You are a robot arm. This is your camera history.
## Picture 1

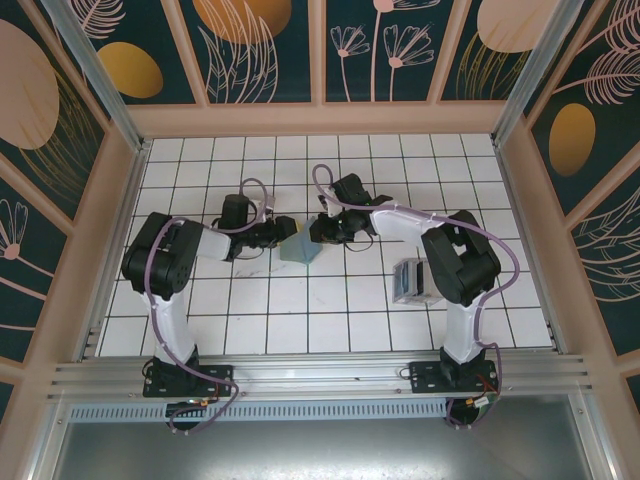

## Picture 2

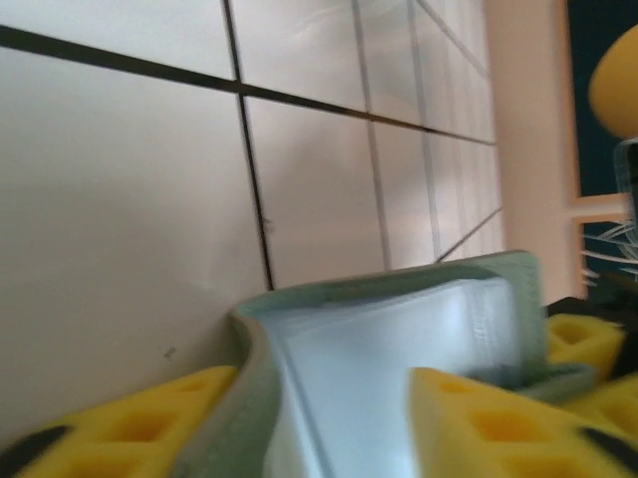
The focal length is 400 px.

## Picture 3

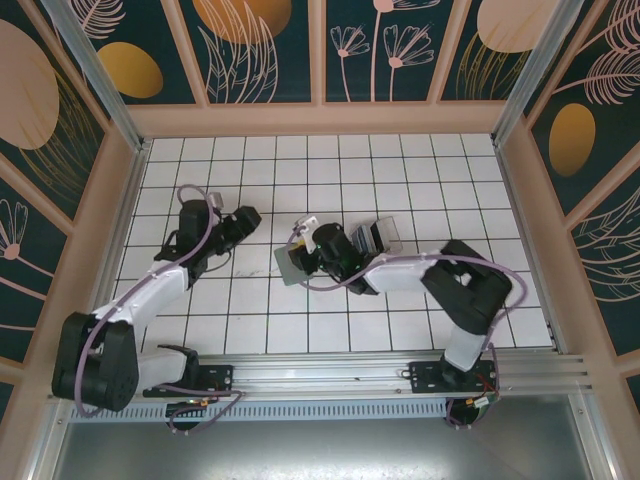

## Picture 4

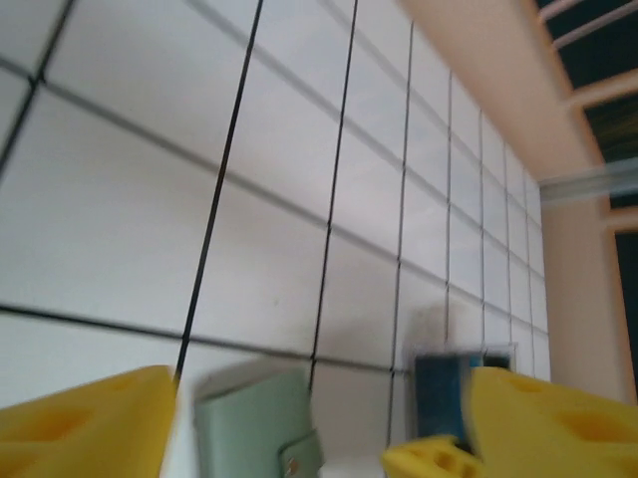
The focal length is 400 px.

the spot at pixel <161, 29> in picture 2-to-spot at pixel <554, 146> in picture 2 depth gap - 533 mm
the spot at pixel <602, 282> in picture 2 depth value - 160 mm
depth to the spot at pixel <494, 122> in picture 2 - 661 mm
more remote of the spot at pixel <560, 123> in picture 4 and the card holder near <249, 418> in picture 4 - the spot at pixel <560, 123> in picture 4
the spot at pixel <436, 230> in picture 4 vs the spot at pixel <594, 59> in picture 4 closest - the spot at pixel <436, 230> in picture 4
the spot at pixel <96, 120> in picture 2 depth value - 83 mm
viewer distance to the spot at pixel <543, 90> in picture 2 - 626 mm
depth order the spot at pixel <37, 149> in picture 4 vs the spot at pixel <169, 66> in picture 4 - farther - the spot at pixel <169, 66> in picture 4
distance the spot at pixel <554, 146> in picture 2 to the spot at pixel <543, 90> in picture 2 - 92 mm
